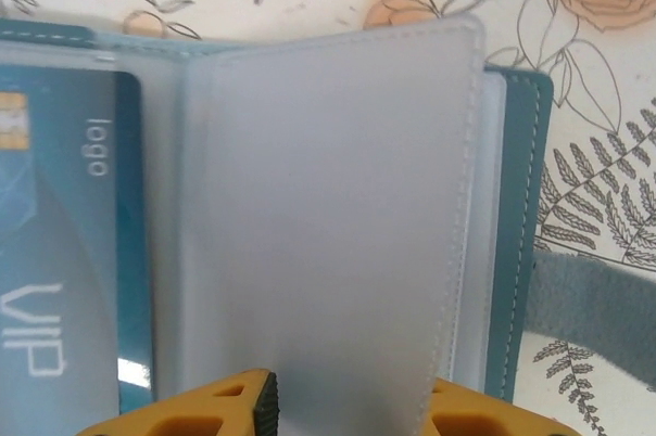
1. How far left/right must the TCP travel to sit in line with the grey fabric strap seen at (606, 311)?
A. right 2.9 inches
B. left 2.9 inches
A. right 2.9 inches
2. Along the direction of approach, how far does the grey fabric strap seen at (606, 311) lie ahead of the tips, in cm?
2.2 centimetres.
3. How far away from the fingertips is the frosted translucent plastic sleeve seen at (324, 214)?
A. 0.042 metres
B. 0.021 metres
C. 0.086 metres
A. 0.042 metres
